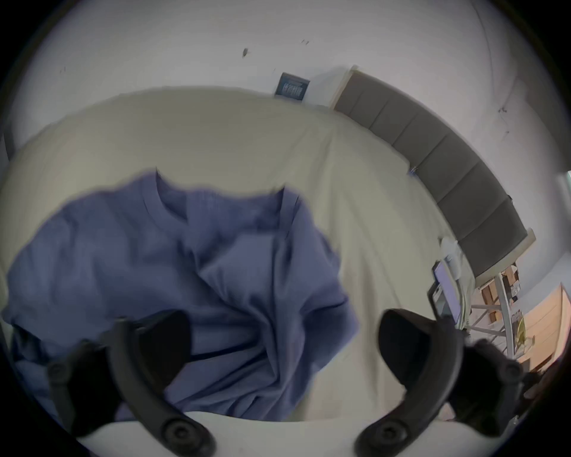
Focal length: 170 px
Looking at the spot at column 355, row 142 and the spot at column 349, row 222, what sits nearer the lens is the spot at column 349, row 222.
Between the spot at column 329, row 169 and the spot at column 361, row 266, the one closer to the camera is the spot at column 361, row 266.
From the spot at column 361, row 266 to the spot at column 349, row 222 it is 7 cm.
